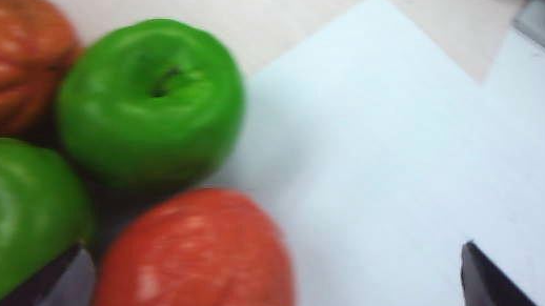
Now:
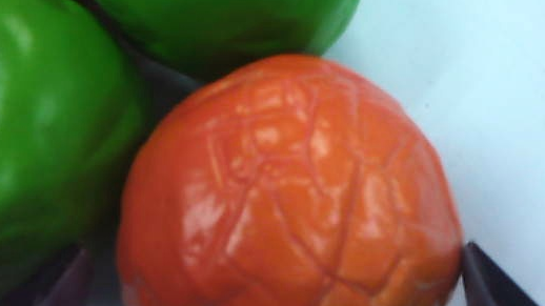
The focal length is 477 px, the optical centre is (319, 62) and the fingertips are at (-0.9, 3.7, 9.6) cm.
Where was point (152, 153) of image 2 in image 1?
[114, 255]
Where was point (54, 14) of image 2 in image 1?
[45, 167]
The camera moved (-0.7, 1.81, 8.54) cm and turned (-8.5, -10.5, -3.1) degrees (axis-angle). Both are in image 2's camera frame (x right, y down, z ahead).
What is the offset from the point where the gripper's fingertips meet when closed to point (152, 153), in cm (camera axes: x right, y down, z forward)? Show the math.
In image 1: (114, 255)
Lens distortion: small
With the camera's turn undone = (114, 255) rotated by (8.5, 10.5, 3.1) degrees = (210, 160)
Disparity in x = 210 - 152 = 58 px
Pixels from centre = 210 - 319 = -109 px
Depth = (focal length * move right - pixels from centre * move ahead) / disparity = (477 * (-0.7) - (-109) * 8.54) / 58 = (-333.9 - (-930.86)) / 58 = 596.96 / 58 = 10.3 cm
Right of the camera = (x - centre x) * depth / focal length = (152 - 319) * 10.3 / 477 = -3.6 cm
Down from the camera = (y - centre y) * depth / focal length = (153 - 62) * 10.3 / 477 = 2.0 cm
From the fingertips = (right, down, depth) - fingertips = (-3.6, 2.0, 10.3) - (-0.9, 3.7, 9.6) = (-2.7, -1.7, 0.7) cm
Would the fingertips close on that exact spot? maybe
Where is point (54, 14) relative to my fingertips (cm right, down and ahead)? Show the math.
In image 1: (45, 167)
Lens distortion: small
With the camera's turn undone = (45, 167) rotated by (8.5, 10.5, 3.1) degrees = (152, 78)
Disparity in x = 152 - 54 = 98 px
Pixels from centre = 152 - 319 = -167 px
Depth = (focal length * move right - pixels from centre * move ahead) / disparity = (477 * (-0.7) - (-167) * 8.54) / 98 = (-333.9 - (-1426.18)) / 98 = 1092.28 / 98 = 11.1 cm
Right of the camera = (x - centre x) * depth / focal length = (54 - 319) * 11.1 / 477 = -6.2 cm
Down from the camera = (y - centre y) * depth / focal length = (14 - 62) * 11.1 / 477 = -1.1 cm
From the fingertips = (right, down, depth) - fingertips = (-6.2, -1.1, 11.1) - (-0.9, 3.7, 9.6) = (-5.3, -4.8, 1.5) cm
Would the fingertips close on that exact spot? no
